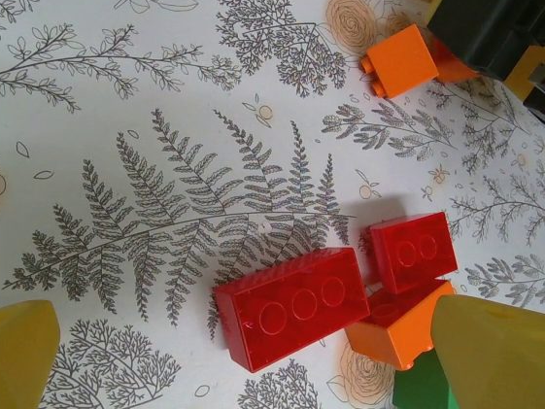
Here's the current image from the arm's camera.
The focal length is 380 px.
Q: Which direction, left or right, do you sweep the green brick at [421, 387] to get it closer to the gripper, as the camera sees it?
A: left
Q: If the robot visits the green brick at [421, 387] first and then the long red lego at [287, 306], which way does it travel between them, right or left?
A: left
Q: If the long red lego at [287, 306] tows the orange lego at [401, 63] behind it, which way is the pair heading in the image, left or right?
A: left
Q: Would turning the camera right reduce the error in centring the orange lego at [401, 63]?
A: yes
